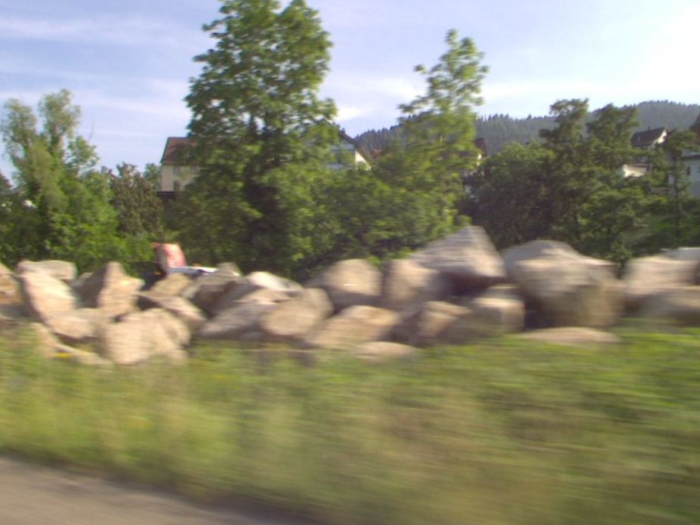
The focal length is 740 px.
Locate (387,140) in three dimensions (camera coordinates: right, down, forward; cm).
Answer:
(146, -452, 2845)

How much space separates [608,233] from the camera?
67.2 meters

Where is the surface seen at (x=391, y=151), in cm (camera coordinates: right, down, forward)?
(164, -407, 2836)

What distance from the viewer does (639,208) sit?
6210 centimetres

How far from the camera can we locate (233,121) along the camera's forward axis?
3203cm

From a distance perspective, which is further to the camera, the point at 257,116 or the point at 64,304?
the point at 257,116

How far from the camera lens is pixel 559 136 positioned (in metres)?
62.5

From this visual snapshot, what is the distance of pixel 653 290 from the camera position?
7.96m

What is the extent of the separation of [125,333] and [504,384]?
6145 mm

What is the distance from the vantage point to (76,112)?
39.6 metres

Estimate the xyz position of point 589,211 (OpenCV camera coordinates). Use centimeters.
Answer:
(2117, -433, 6435)

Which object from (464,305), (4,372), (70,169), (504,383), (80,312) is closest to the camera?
(504,383)

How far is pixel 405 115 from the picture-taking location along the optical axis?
27.9 metres

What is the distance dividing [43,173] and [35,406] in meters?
33.3

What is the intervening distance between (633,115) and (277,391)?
66.5m

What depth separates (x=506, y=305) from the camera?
7250mm

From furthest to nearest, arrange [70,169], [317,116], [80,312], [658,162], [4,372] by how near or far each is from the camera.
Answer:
[658,162], [70,169], [317,116], [80,312], [4,372]

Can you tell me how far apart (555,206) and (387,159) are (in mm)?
35742

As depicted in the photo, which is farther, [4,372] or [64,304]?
[64,304]

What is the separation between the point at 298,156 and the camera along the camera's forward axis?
31908 millimetres

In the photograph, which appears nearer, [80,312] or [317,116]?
[80,312]

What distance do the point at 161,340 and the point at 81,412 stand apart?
12.2 ft

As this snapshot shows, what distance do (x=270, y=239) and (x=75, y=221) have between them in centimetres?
1519
